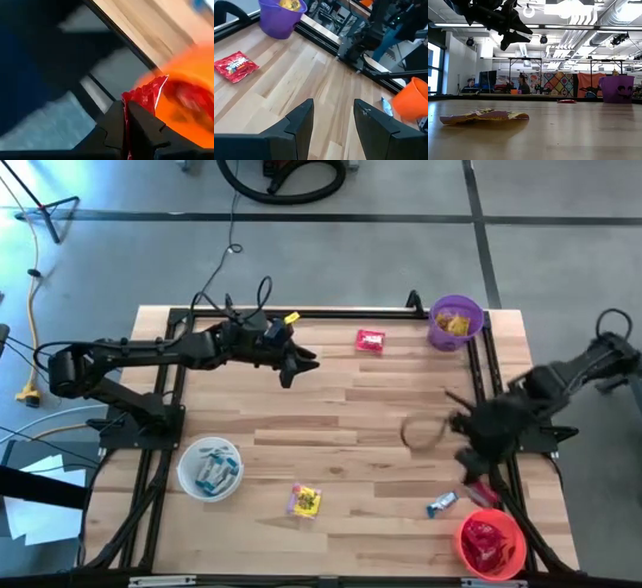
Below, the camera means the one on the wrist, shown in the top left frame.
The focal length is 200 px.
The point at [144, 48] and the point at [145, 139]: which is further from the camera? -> the point at [144, 48]
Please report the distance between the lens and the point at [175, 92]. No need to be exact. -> 265 mm
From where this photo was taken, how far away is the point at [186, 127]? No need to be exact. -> 291 mm
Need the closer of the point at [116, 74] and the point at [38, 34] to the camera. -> the point at [38, 34]
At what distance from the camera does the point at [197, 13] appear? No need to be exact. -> 286 mm
